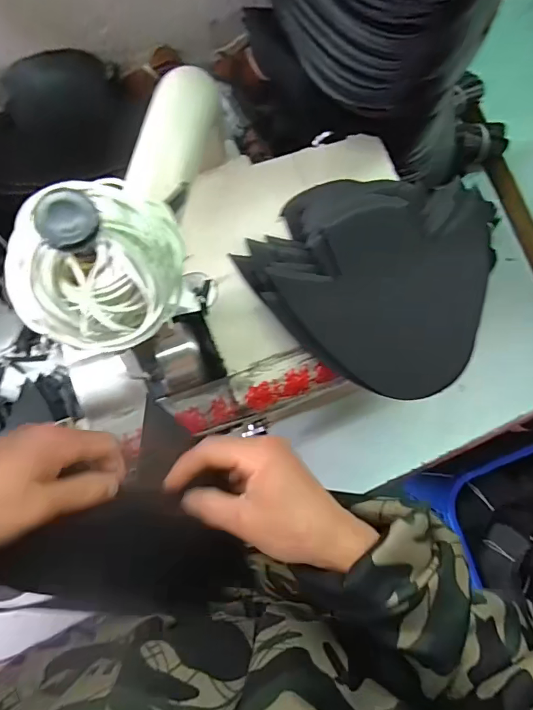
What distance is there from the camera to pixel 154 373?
368 mm

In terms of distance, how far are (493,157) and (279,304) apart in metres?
0.410

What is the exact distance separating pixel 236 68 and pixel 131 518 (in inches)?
20.28

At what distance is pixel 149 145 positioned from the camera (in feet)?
0.926

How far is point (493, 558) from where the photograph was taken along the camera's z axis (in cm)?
98.2

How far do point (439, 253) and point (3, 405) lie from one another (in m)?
0.444

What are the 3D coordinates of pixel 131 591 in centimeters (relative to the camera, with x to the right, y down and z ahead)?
(-12.7, 22.3, 42.2)

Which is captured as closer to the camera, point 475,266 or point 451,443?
point 475,266

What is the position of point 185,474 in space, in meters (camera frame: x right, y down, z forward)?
(-0.056, 0.083, 0.309)

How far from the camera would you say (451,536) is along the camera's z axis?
309 mm

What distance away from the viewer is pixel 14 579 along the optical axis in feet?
1.269

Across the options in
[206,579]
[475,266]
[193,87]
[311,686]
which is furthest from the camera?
[206,579]

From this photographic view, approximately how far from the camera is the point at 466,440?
0.565 m

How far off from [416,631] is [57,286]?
0.287 metres

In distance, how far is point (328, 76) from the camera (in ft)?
1.208

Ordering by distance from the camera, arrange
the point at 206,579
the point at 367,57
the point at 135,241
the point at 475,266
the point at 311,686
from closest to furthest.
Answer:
the point at 135,241 → the point at 311,686 → the point at 367,57 → the point at 475,266 → the point at 206,579

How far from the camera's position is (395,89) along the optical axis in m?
0.354

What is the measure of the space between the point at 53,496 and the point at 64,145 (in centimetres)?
36.7

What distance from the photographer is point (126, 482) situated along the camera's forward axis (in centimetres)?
44.6

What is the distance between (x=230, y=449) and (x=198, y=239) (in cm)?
19.4

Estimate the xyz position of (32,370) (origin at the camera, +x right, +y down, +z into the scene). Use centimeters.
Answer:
(-25.9, 1.7, 49.9)

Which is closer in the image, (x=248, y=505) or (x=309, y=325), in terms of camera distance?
(x=248, y=505)

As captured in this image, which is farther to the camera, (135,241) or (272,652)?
(272,652)
